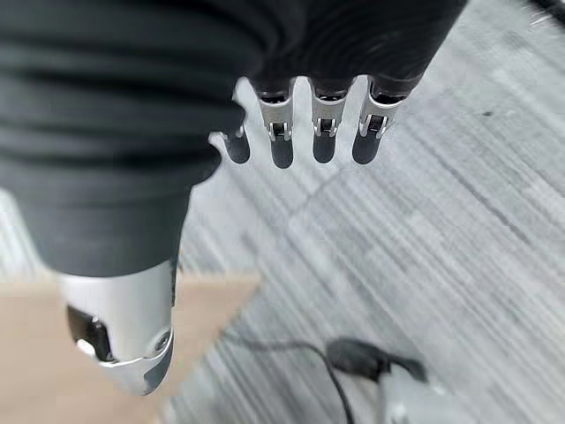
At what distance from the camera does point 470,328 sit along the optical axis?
1.775 feet

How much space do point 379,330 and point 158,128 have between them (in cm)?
63.4

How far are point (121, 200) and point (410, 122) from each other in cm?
70.5

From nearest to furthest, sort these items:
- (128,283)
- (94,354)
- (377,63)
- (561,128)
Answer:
(377,63)
(128,283)
(94,354)
(561,128)

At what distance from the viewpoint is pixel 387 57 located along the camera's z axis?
7.3cm

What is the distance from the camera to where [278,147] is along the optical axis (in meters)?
0.163

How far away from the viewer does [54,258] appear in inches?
3.28

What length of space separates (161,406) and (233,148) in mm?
739

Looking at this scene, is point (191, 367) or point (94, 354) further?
point (191, 367)

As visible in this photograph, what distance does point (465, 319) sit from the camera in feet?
1.792

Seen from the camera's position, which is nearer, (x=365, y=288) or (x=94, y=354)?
(x=94, y=354)

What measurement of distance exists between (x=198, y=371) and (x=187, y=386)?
0.045m

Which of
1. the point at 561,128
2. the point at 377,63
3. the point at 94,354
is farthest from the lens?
the point at 561,128

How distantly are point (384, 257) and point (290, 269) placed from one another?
0.685 ft

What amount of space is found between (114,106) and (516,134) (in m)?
0.767

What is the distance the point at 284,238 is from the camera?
670mm

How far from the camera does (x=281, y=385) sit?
624mm

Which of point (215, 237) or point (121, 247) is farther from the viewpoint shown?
point (215, 237)

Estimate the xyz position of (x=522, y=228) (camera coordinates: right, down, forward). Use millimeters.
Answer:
(495, 8, 544)

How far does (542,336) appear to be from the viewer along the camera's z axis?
50.7 centimetres

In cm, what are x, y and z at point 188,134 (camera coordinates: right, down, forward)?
(-1.7, -2.0, 6.1)

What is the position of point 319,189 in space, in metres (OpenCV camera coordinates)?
(0.121, -0.084, 0.666)

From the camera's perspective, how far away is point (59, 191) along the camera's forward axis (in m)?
0.063
